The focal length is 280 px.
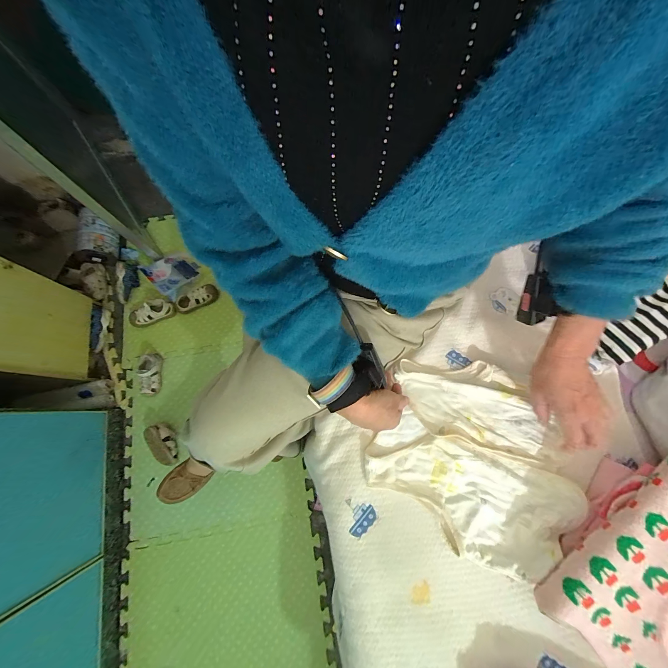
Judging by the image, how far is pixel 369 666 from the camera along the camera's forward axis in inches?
14.87

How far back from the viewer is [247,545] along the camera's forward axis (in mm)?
828

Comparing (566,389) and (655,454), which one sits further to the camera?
(655,454)

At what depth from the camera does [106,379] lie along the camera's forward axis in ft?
2.957

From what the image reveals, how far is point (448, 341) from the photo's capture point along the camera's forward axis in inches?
19.05

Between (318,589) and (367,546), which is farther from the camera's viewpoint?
(318,589)

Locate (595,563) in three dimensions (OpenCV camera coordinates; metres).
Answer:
(0.308, 0.271, 0.333)

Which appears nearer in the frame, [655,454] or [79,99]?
[655,454]

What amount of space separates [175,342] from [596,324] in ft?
3.509

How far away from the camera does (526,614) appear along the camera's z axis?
1.214ft

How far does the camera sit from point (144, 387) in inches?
35.34

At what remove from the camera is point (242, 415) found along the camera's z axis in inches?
14.21

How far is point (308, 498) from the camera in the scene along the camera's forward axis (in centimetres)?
87.5

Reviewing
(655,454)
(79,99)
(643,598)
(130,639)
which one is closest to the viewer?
(643,598)

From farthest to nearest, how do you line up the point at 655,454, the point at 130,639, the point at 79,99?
the point at 79,99, the point at 130,639, the point at 655,454

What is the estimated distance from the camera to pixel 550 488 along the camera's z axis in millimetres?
412

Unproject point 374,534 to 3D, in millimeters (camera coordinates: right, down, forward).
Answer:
(60, 296, 416)

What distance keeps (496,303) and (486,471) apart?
274 millimetres

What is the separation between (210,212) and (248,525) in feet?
2.984

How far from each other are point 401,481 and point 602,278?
0.361 metres

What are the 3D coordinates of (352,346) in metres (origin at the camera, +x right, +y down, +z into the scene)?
(0.023, 0.015, 0.343)

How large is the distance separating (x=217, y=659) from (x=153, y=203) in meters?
1.455

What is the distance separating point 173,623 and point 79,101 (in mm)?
1607
